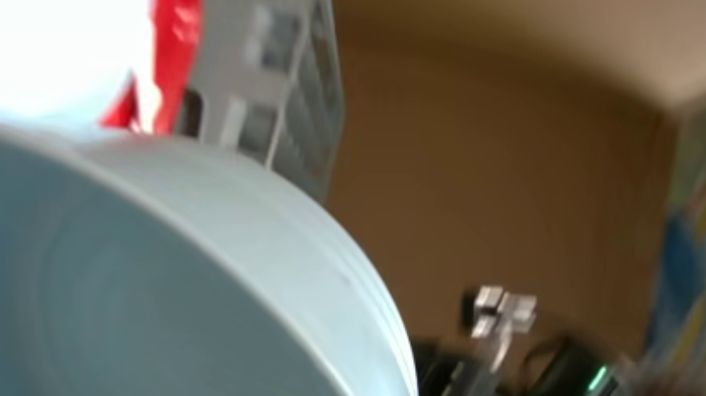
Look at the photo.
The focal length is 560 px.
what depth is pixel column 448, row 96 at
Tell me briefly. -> Around 110.7 centimeters.
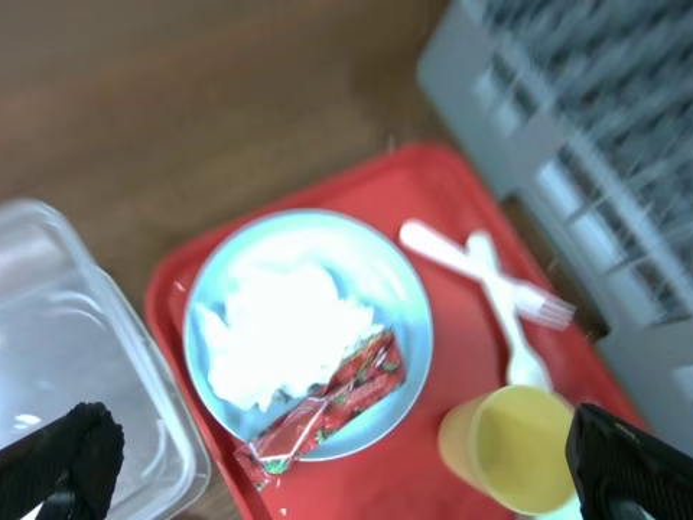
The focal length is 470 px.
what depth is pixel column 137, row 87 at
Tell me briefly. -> Around 40.8 centimeters.
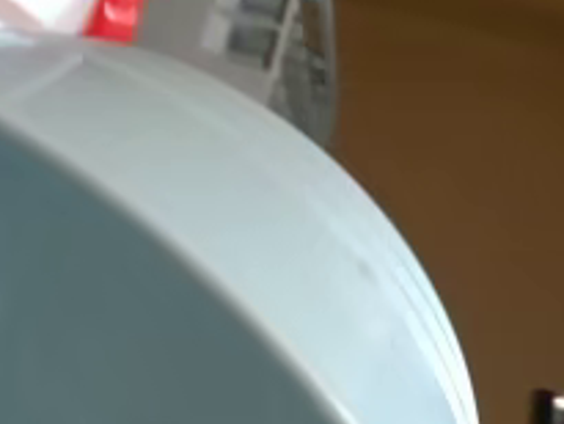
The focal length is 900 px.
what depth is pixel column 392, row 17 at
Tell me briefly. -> Around 115.2 centimeters.
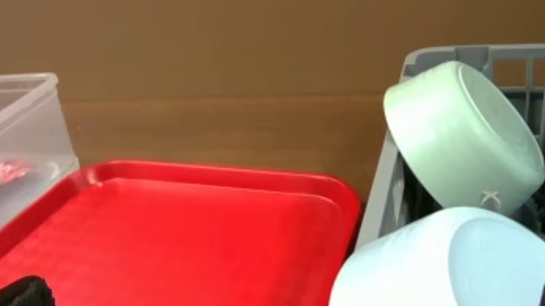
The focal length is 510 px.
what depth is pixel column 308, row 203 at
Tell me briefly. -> Around 43.9 centimeters.
